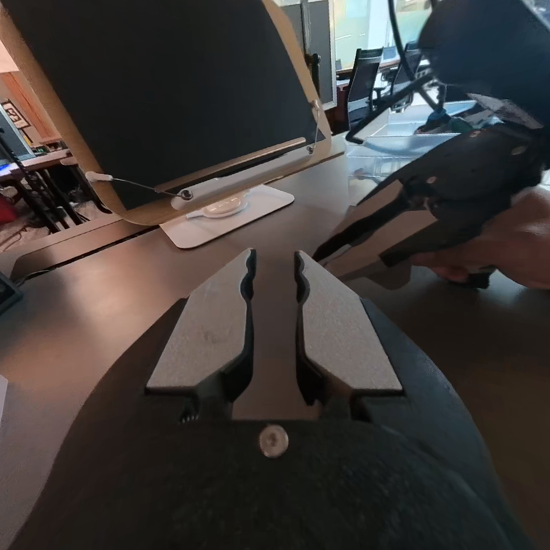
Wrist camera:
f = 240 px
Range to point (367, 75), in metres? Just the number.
2.333

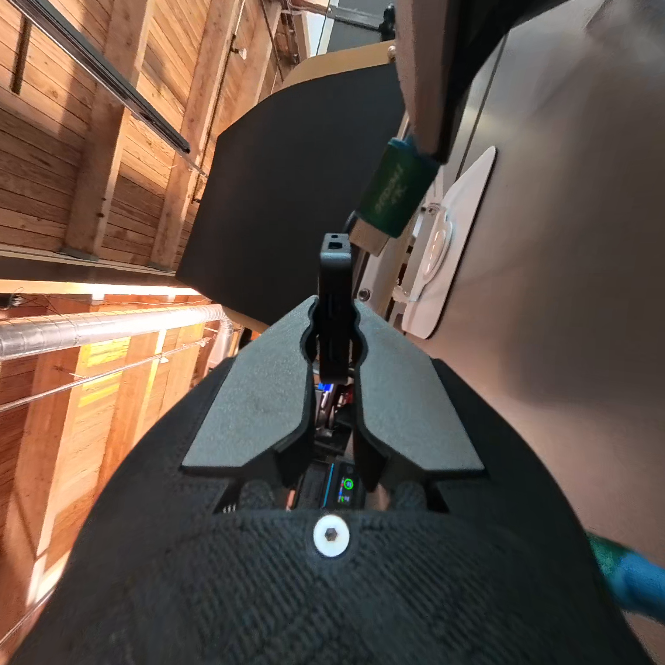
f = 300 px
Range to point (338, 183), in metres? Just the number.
0.309

